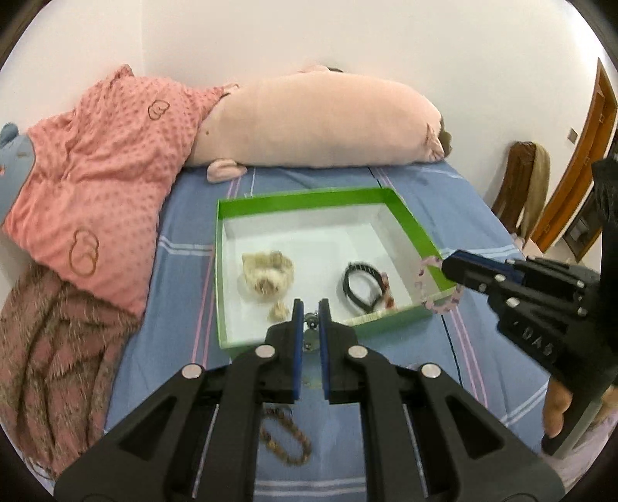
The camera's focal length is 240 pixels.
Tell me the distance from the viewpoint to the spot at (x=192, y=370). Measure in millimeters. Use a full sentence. The camera sees the spot at (x=192, y=370) at a depth of 64 mm.
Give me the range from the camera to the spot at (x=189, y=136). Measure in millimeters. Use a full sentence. The spot at (x=189, y=136) sits 407 mm from the camera.
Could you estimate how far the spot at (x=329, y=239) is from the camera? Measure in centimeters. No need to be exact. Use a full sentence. The spot at (x=329, y=239) appears at a camera distance of 38 cm.
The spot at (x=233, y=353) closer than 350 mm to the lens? yes
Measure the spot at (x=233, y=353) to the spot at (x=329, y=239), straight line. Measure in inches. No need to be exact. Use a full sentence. In the real scene, the spot at (x=233, y=353) and the spot at (x=329, y=239) are separated by 9 in, point to point.
